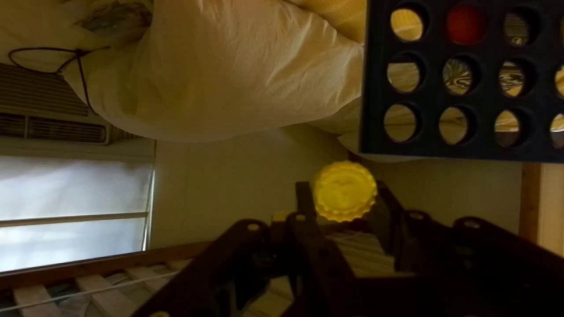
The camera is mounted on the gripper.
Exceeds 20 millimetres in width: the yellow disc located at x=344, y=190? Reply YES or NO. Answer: YES
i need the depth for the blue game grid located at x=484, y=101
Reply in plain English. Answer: Along the camera's viewing axis, the blue game grid located at x=484, y=101 is 204 millimetres out.
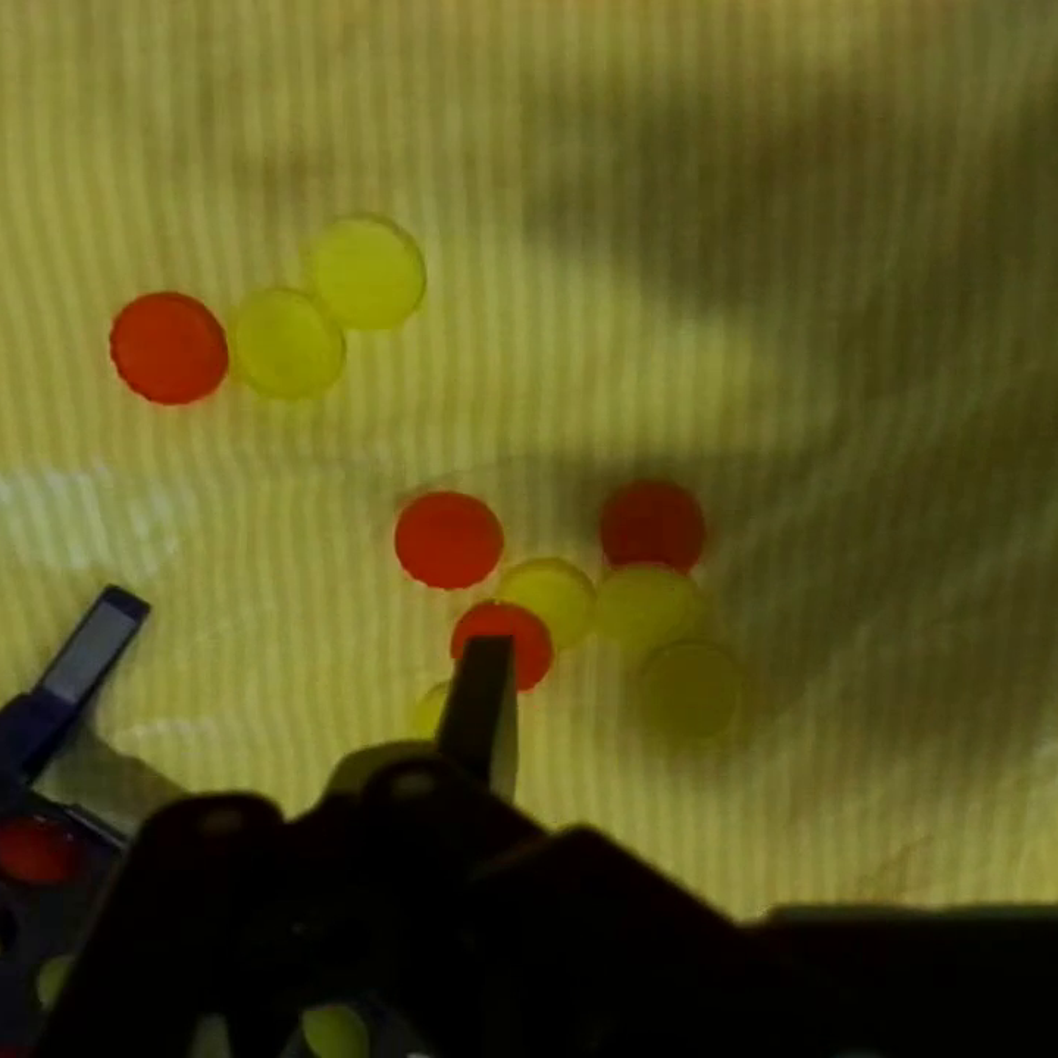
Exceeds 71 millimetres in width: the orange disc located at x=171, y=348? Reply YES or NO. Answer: NO
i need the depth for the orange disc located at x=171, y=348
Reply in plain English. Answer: Along the camera's viewing axis, the orange disc located at x=171, y=348 is 309 millimetres out.
